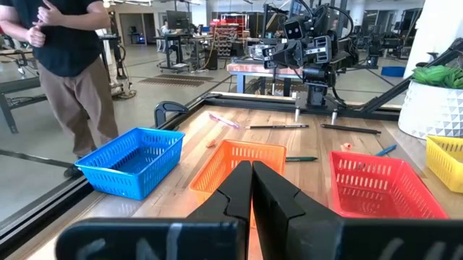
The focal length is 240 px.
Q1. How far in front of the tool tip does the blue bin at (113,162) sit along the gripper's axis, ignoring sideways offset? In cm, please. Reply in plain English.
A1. The gripper's remaining advance to be level with the blue bin at (113,162) is 27.2 cm.

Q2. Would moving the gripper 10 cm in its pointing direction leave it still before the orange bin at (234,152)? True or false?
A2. true

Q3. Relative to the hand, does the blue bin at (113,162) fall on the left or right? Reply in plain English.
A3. Compared with the jaws, the blue bin at (113,162) is off to the left.

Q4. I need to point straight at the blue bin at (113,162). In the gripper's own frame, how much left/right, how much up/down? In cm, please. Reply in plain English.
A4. To center the blue bin at (113,162) on the tool axis, the gripper moves 22.3 cm to the left and 13.7 cm down.

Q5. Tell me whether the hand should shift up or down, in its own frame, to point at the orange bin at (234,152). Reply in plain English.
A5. For pointing at the orange bin at (234,152), the required vertical shift in the gripper frame is down.

